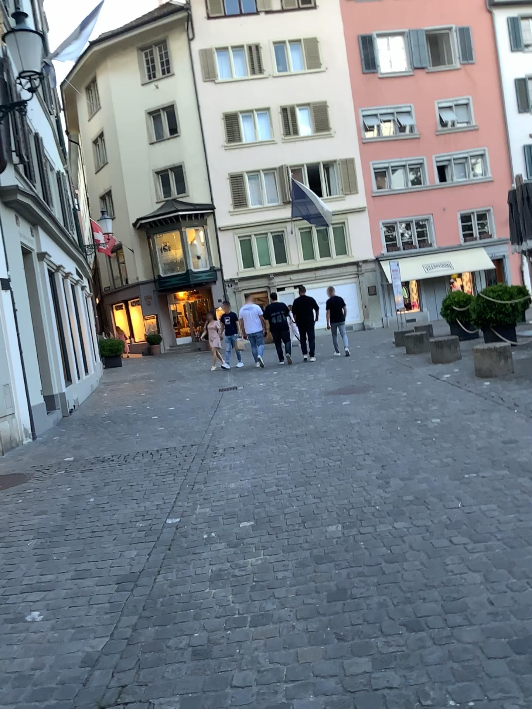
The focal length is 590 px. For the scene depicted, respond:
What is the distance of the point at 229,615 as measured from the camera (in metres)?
2.56

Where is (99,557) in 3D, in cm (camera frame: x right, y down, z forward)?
(-96, 123, 345)

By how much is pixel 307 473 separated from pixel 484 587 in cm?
212

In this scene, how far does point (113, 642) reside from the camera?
2500 mm

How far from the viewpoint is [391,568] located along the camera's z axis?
2.75 metres

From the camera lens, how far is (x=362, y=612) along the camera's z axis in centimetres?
240

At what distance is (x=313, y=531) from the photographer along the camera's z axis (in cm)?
335

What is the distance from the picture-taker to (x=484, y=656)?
2.01 metres

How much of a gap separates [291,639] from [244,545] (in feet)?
3.42

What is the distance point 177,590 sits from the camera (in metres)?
2.89

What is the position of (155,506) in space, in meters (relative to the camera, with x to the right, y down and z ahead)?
(-0.79, 1.16, 4.27)

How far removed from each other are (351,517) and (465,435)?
1.77 metres

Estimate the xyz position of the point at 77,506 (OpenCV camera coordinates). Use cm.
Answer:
(-141, 121, 445)

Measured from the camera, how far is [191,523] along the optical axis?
12.5 feet

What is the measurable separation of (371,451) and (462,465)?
2.78ft

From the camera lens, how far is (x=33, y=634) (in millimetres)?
2633
